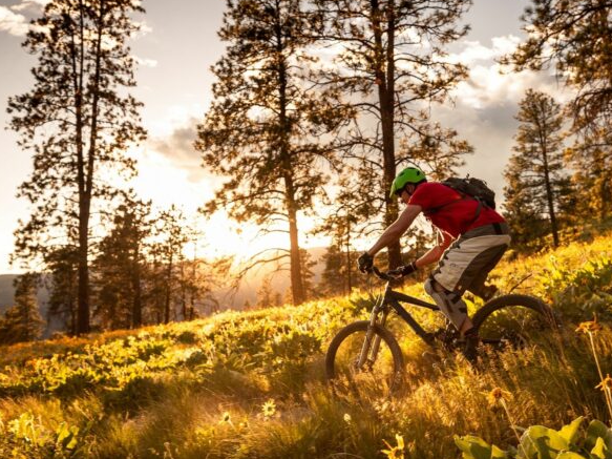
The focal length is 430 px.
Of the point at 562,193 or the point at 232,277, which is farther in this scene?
the point at 562,193

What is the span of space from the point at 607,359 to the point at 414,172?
7.85 feet

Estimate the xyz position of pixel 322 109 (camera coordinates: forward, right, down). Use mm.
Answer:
(12619, 556, -3555)

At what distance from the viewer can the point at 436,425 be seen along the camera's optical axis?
295 cm

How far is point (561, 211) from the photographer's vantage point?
30.0m

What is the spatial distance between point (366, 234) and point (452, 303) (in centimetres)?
838

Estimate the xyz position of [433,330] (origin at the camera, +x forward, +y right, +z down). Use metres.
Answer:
(5.13, 1.58, 1.24)

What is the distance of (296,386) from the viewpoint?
5.53 metres

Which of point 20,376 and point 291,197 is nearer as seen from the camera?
point 20,376

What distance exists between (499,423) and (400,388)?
167 centimetres

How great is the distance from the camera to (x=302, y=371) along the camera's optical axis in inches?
234

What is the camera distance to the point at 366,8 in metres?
12.5

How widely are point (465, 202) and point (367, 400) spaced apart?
218 centimetres

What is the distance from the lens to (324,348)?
650 centimetres

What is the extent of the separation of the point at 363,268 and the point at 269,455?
6.29ft

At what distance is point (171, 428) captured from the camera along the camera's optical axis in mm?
4431

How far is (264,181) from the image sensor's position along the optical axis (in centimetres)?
1546

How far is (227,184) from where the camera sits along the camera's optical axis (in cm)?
1624

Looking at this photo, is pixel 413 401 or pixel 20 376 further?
pixel 20 376

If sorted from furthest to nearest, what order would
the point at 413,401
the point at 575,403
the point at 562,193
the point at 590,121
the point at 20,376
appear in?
the point at 562,193 → the point at 590,121 → the point at 20,376 → the point at 413,401 → the point at 575,403

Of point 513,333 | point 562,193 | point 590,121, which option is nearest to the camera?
point 513,333

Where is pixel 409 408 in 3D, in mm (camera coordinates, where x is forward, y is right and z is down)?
(3308, 830, 1403)

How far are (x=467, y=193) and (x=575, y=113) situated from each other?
9688 mm
